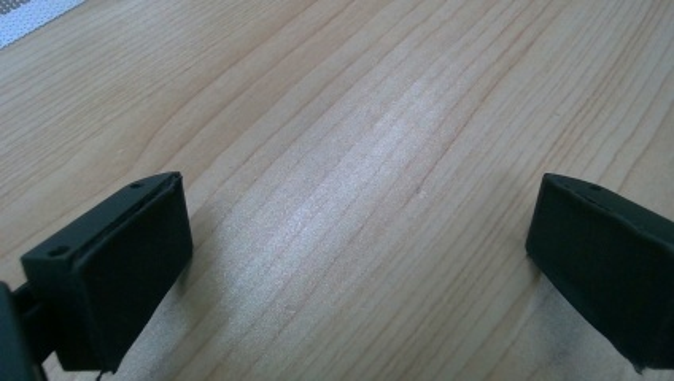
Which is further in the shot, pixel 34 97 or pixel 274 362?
pixel 34 97

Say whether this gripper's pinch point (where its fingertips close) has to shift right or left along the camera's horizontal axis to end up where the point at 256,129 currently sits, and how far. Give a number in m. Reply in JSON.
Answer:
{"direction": "left", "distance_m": 0.036}

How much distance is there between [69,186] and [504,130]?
0.139 metres

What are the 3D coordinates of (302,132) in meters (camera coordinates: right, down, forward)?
(-0.011, -0.019, 0.112)

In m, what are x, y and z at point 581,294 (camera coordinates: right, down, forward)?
(0.052, 0.022, 0.073)

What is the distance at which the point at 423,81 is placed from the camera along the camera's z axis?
121 mm

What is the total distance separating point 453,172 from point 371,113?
0.108 feet

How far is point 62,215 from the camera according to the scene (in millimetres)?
100

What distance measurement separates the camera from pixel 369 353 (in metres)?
0.089

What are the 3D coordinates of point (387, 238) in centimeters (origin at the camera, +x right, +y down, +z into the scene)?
(1.4, 1.4, 10.0)

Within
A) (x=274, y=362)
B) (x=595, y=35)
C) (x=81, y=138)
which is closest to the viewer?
(x=274, y=362)

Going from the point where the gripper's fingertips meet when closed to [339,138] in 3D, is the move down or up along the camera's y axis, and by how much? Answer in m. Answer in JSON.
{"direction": "up", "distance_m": 0.019}

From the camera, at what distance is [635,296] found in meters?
0.061

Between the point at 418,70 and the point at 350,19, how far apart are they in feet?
0.112

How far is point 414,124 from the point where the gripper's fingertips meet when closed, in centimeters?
2.9

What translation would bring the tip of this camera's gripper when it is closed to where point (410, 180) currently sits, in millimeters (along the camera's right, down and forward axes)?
(13, -5, -5)

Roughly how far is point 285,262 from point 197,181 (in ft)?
0.122

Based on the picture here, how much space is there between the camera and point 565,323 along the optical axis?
3.65 inches

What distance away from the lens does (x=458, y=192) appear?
0.106m

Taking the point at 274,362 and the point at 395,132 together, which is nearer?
the point at 274,362

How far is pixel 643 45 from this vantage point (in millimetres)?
129

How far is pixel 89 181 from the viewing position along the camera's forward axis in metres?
0.105

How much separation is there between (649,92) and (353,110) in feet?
0.343

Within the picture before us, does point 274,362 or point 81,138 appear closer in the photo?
point 274,362

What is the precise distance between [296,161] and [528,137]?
0.251ft

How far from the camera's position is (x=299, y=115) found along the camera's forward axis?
0.115 meters

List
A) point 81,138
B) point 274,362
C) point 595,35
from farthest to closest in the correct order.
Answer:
point 595,35
point 81,138
point 274,362
